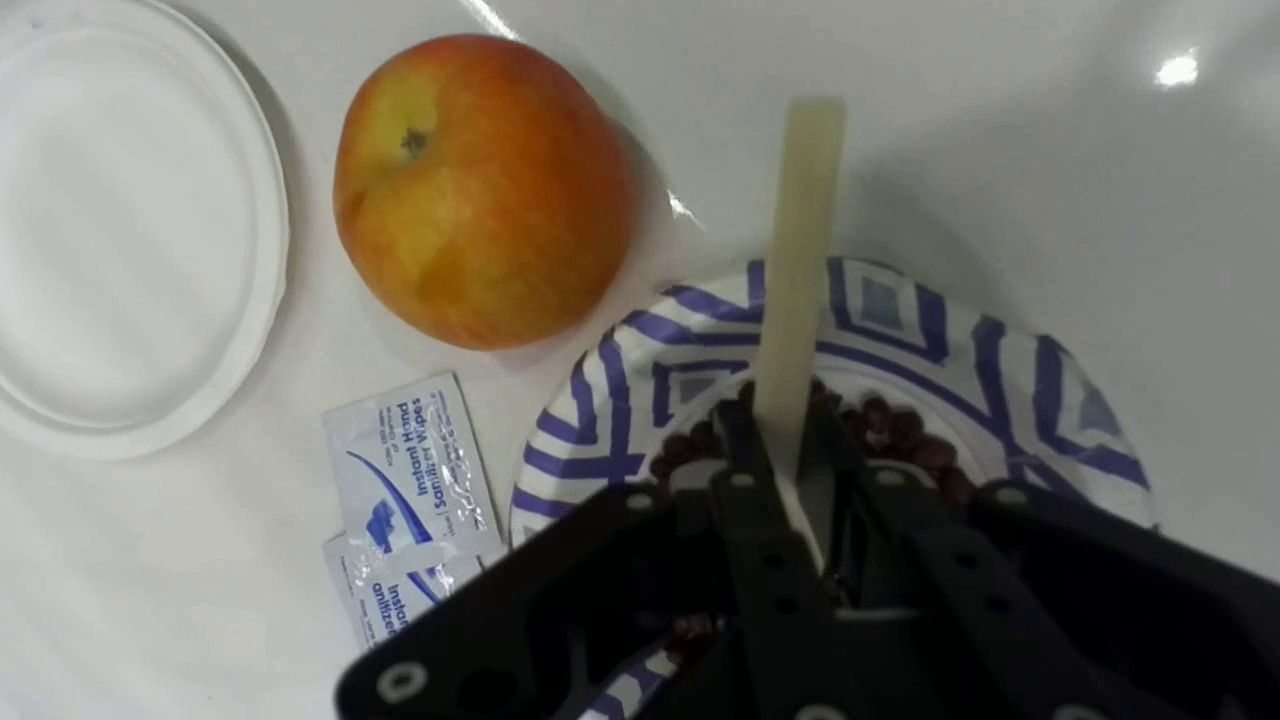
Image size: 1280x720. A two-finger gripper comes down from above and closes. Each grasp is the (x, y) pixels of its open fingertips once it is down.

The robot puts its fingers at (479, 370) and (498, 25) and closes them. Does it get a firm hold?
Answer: Yes

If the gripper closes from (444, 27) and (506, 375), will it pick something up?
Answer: Yes

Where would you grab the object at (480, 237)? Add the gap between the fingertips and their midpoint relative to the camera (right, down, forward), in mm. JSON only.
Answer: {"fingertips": [[439, 367], [550, 24]], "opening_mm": 90, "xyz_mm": [-38, -41, 185]}

